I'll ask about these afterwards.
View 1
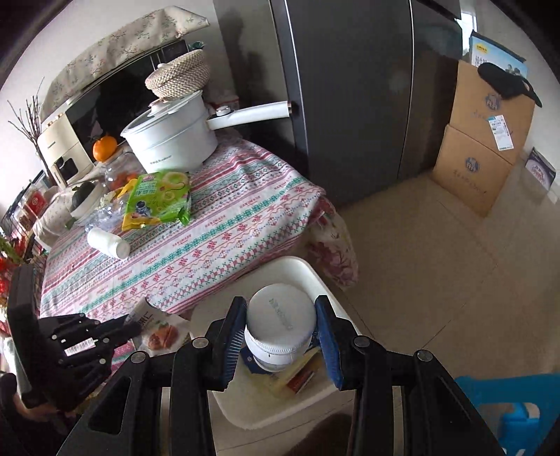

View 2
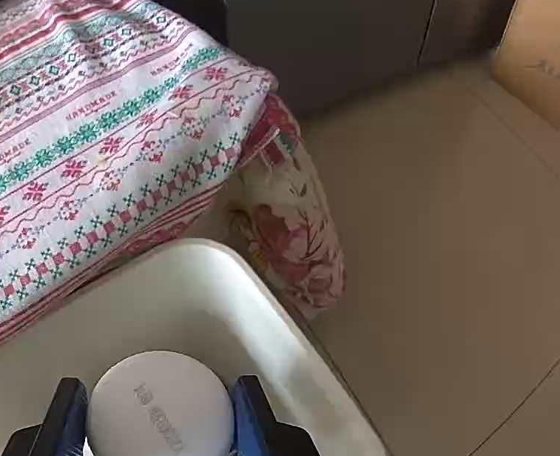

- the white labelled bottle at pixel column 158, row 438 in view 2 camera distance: 4 inches
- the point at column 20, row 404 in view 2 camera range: 11 inches
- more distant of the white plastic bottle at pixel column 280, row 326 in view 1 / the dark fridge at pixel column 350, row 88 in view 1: the dark fridge
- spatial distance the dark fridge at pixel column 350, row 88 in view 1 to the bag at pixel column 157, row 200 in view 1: 20 inches
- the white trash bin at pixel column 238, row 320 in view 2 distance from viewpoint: 13 inches
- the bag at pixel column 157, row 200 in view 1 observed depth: 15 inches
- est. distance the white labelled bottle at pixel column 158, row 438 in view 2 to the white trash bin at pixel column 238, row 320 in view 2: 9 inches
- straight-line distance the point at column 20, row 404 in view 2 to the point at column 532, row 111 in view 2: 40 inches
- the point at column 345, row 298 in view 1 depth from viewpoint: 22 inches
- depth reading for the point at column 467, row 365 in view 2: 21 inches
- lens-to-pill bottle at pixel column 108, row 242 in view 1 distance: 13 inches
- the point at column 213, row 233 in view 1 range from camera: 14 inches
